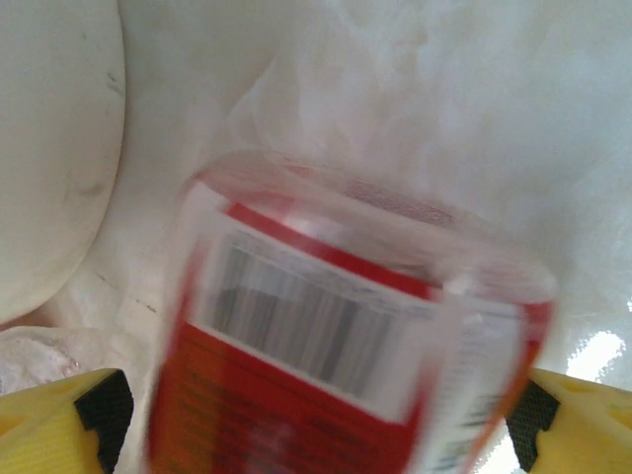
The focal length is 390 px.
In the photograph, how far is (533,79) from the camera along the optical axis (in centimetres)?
9.7

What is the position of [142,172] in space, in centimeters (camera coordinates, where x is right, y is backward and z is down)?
(-6.0, -13.4, -2.4)

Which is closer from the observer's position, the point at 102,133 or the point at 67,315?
the point at 102,133

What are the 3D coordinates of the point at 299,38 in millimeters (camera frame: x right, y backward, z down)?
(-5, -111, -58)

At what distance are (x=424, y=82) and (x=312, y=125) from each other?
1.30 inches

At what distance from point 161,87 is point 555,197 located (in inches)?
4.80

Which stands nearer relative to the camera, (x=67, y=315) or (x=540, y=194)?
(x=540, y=194)

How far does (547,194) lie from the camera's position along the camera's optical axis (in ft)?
0.330

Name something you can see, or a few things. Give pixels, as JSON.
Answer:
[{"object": "red-labelled bottle", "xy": [316, 336]}]

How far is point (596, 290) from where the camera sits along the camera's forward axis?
0.101 m

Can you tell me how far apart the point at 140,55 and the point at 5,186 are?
0.189ft

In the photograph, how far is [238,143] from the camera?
122 mm

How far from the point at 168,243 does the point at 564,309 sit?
12.5cm

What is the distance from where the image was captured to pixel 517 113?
99mm

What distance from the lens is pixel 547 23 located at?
0.307ft

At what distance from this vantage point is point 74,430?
0.073m

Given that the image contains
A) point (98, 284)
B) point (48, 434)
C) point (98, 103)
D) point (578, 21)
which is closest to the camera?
point (48, 434)

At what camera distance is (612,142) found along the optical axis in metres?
0.094
